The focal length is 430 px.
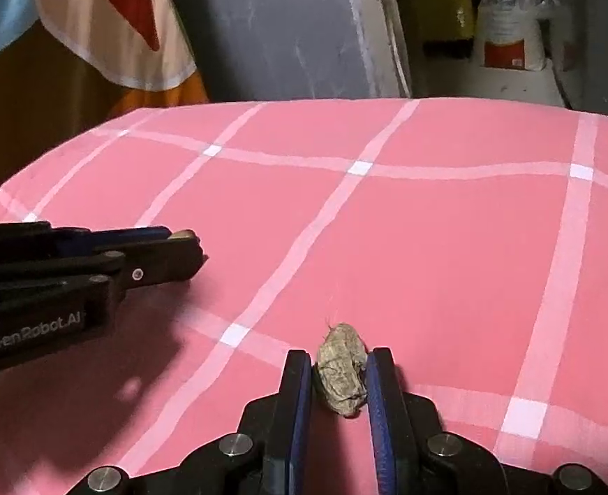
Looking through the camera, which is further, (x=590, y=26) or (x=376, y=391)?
(x=590, y=26)

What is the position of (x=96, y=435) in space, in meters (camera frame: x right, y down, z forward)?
(-0.076, 0.068, 0.132)

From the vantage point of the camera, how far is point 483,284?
12.3 cm

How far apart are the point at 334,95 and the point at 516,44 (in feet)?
3.09

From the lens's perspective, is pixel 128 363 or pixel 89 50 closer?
pixel 128 363

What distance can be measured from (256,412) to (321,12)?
601 millimetres

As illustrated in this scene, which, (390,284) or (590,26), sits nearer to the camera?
(390,284)

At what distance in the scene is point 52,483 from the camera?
0.12m

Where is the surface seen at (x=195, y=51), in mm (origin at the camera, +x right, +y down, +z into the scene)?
(-192, -338, 673)

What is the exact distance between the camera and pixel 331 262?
0.17 meters

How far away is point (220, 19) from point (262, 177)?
0.52m

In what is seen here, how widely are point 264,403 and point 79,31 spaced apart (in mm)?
468

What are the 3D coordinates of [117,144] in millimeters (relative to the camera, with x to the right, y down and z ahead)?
(-143, -78, 299)

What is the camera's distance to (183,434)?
12.6 cm

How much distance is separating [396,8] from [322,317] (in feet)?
1.85

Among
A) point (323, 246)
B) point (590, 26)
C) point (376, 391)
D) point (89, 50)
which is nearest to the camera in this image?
point (376, 391)

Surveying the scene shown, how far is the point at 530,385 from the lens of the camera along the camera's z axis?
9.0 centimetres

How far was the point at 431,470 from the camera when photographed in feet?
0.23

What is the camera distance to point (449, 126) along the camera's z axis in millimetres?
208

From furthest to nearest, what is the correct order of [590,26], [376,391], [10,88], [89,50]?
[590,26], [89,50], [10,88], [376,391]

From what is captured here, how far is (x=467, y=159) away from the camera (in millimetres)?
179

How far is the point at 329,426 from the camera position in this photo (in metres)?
0.11

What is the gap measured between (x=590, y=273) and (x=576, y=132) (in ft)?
0.28
